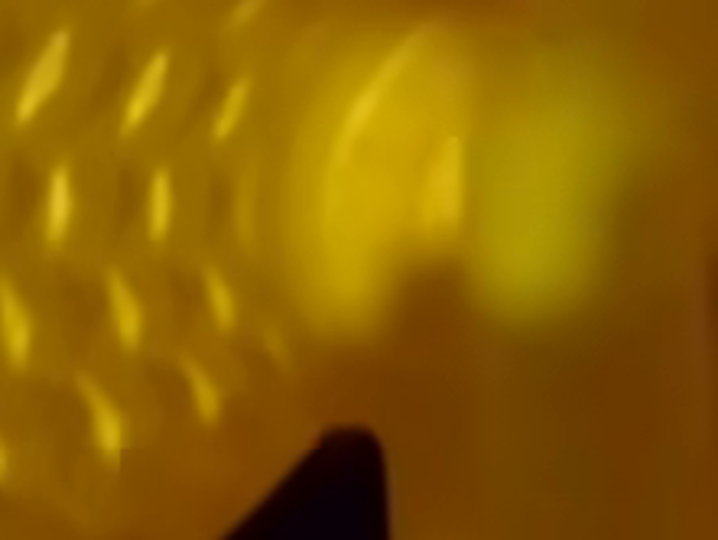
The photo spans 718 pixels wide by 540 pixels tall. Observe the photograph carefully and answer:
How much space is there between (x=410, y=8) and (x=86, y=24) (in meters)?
0.064

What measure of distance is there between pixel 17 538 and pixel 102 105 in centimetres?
5.9

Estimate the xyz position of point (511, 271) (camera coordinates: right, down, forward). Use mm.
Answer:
(25, 0, 208)

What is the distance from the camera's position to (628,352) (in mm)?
203

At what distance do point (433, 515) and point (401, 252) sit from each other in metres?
0.045

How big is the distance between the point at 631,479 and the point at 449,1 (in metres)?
0.084

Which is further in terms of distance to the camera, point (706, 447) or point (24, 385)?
point (706, 447)

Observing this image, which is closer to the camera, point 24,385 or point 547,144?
point 24,385

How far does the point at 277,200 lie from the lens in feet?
0.690

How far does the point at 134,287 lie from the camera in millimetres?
183

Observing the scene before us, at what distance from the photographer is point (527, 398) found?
0.207 metres

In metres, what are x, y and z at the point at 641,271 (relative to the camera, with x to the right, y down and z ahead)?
(0.046, 0.000, 0.202)

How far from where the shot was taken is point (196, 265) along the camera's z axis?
19.5cm

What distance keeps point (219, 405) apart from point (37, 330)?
0.038 m

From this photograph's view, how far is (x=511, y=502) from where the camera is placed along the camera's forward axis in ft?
0.683

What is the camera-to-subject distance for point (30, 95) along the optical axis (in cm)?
15.8

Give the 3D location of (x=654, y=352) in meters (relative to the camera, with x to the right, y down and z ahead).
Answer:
(0.048, 0.014, 0.202)

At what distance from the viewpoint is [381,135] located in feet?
0.697

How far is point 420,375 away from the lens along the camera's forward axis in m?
0.213
